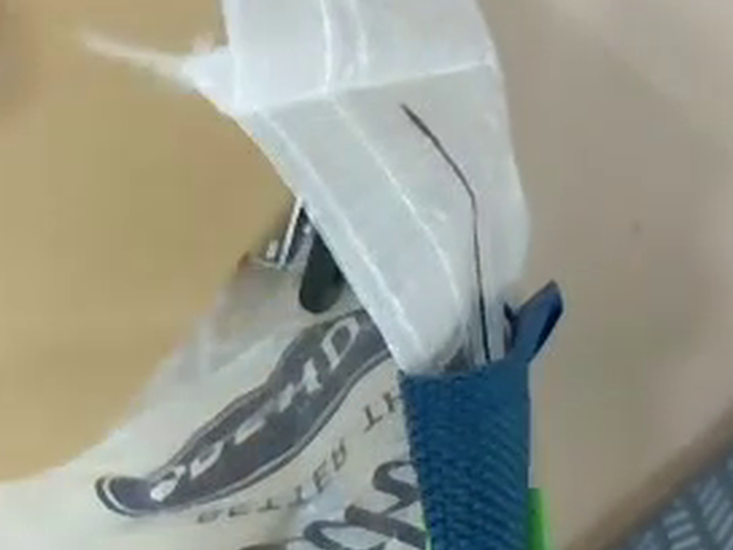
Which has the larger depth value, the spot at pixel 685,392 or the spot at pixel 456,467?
The spot at pixel 685,392

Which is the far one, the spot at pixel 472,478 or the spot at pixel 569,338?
The spot at pixel 569,338

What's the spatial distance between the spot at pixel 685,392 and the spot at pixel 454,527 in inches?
11.7 inches

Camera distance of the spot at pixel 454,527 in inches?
4.3 inches

